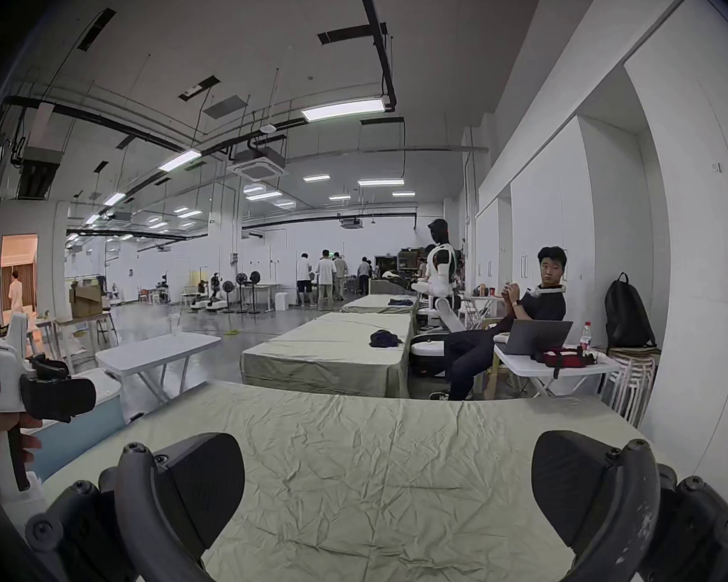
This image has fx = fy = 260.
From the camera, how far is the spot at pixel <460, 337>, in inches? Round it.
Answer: It's about 72in away.
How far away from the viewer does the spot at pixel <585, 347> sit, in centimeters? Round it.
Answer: It's 98cm away.
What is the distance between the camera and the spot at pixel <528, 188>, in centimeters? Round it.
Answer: That's 234cm.
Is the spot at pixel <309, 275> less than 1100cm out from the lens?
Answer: Yes.
